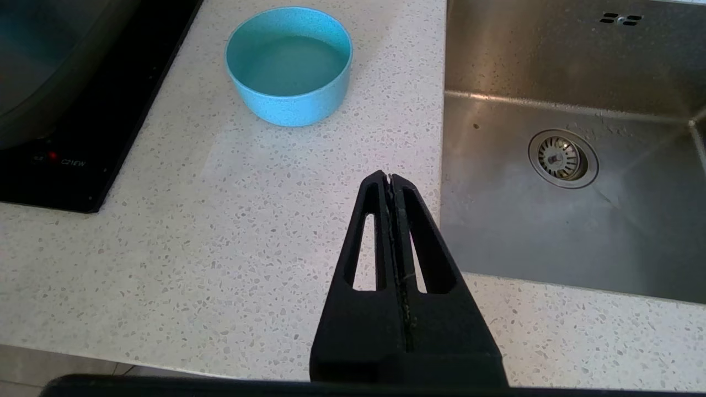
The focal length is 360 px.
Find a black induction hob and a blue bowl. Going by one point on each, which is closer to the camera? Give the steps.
Black induction hob: at (59, 170), depth ~ 31.2 cm
Blue bowl: at (288, 47), depth ~ 37.0 cm
Depths: 31.2 < 37.0
Closer to the camera: black induction hob
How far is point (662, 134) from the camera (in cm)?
48.6
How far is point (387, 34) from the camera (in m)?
0.411
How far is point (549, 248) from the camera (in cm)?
40.6
